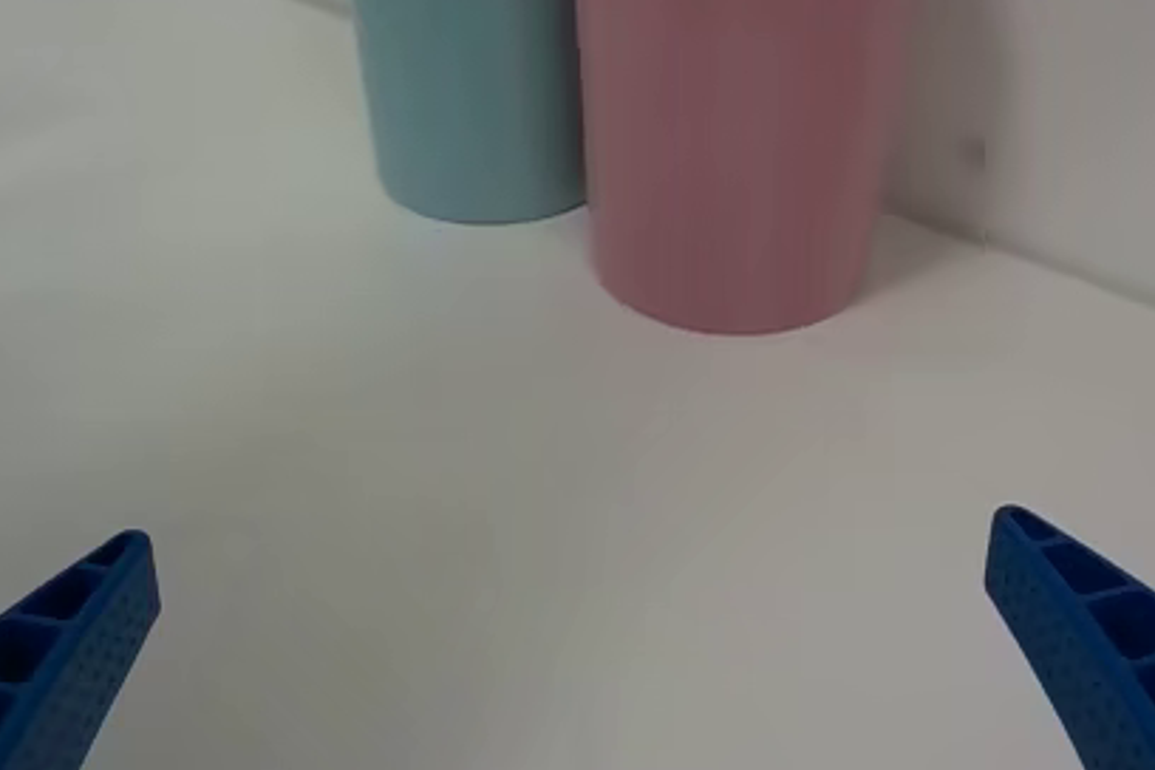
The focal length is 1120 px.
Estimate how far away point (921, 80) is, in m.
0.590
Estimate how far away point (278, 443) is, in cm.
49.0
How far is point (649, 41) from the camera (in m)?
0.478
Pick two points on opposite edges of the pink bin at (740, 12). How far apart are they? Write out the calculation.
Physical span ≈ 14.4 cm
Edge pixels: (581, 65), (898, 65)
Span in pixels = 898 − 581 = 317 px
